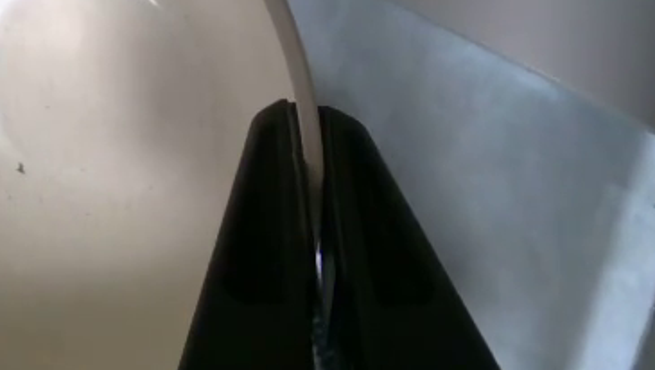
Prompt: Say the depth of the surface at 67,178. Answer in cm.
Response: Around 17.9 centimetres.

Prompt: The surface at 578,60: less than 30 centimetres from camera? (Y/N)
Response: N

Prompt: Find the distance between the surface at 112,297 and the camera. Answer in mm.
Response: That's 168 millimetres.

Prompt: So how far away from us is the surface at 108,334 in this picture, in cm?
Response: Maybe 16.2 centimetres.

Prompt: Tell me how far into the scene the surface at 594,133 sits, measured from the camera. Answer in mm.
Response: Somewhere near 650 millimetres.

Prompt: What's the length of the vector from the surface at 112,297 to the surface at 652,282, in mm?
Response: Looks like 632 millimetres.

